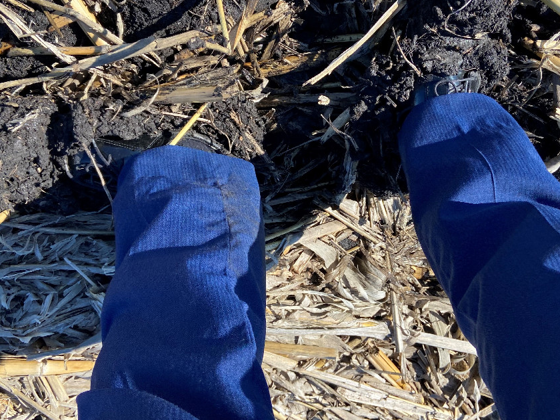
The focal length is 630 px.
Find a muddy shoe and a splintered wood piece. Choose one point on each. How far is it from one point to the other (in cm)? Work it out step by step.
Muddy shoe: at (447, 86), depth ≈ 74.5 cm
Splintered wood piece: at (73, 69), depth ≈ 71.3 cm
Difference in the image plane ≈ 42.8 cm
Depth difference = 74.5 - 71.3 = 3.2 cm
Distance = √(difference in the image plane² + depth difference²) = √(42.8² + 3.2²) = 42.9 cm
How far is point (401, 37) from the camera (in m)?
0.751
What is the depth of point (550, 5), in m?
0.744
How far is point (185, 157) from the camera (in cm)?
74.3
